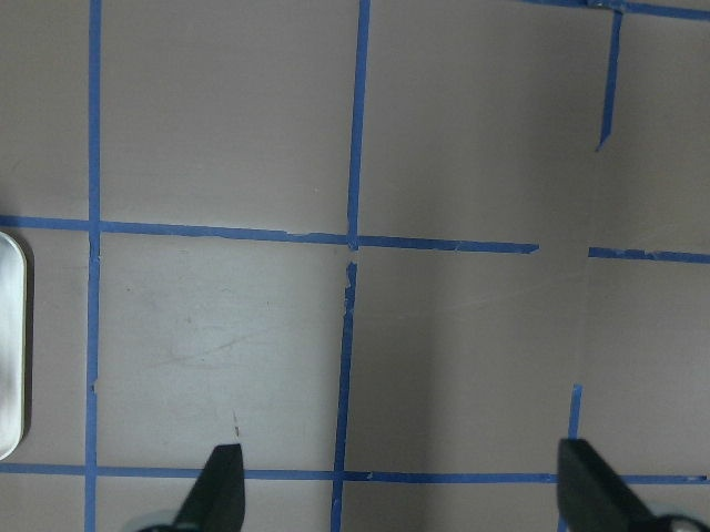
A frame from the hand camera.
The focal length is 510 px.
The camera is separated from pixel (290, 305) by 49.7 centimeters.
Pixel (570, 397) lies at roughly 52.9 centimeters from the camera.
Seen from the camera, pixel (146, 400) lies at a depth of 49.6 centimeters.
The camera sees pixel (677, 436) at a depth of 54.3 centimeters.
The depth of pixel (575, 274) is 51.6 centimeters.
